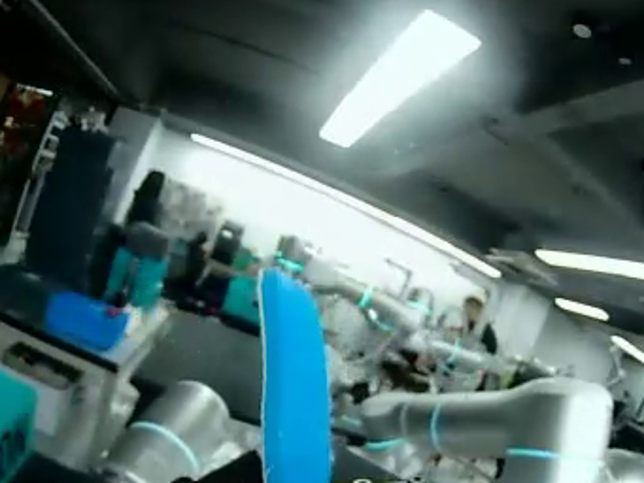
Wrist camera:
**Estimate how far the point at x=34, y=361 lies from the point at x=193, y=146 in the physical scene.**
4.00 metres

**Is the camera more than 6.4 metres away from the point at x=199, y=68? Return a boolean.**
false

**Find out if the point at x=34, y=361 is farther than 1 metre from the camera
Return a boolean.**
true

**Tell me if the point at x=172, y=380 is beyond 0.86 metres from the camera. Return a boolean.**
true

